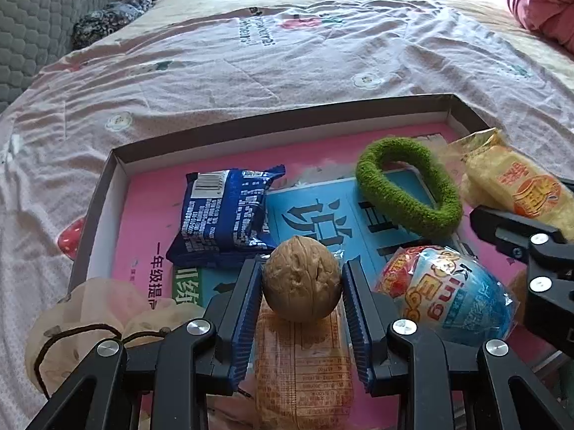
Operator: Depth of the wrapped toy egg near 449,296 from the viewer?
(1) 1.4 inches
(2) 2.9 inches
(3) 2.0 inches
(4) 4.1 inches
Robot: 4
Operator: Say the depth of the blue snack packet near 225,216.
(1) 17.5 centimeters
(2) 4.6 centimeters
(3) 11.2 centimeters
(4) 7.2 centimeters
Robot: 1
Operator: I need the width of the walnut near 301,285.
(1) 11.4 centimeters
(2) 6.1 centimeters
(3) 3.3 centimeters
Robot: 3
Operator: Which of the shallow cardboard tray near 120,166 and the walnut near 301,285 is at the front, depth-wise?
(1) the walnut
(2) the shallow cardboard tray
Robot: 1
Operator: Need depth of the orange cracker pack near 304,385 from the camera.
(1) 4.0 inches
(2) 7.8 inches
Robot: 1
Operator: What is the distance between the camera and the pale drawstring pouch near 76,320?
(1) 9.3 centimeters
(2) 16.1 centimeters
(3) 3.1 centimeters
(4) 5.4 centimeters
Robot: 1
